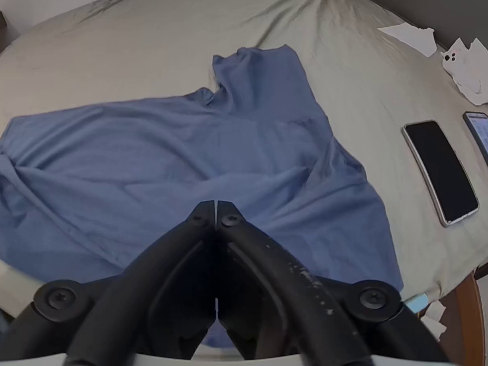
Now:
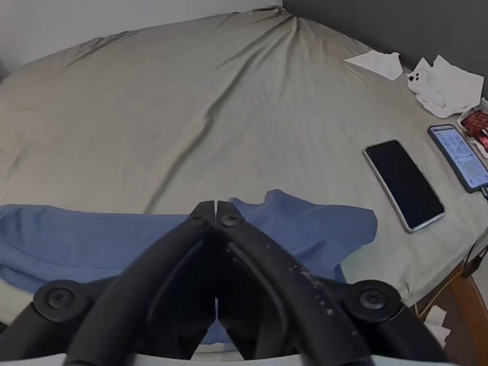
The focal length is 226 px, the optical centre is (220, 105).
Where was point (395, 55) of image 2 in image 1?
[429, 31]
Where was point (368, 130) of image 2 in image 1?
[406, 106]
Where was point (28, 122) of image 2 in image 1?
[35, 82]
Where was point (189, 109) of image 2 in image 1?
[210, 66]
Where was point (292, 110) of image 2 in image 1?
[325, 75]
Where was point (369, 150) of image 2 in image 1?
[408, 128]
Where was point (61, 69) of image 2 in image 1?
[73, 27]
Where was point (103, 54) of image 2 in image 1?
[117, 11]
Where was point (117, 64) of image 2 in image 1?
[131, 20]
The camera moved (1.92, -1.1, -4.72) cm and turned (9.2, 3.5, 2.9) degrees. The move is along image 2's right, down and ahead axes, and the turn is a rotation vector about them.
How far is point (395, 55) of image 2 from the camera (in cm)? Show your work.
Same point in image 1: (429, 31)
Lens distortion: too large to triangulate
Depth: about 53.0 cm
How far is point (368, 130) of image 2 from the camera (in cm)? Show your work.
Same point in image 1: (406, 106)
Lens distortion: too large to triangulate
Depth: about 35.0 cm
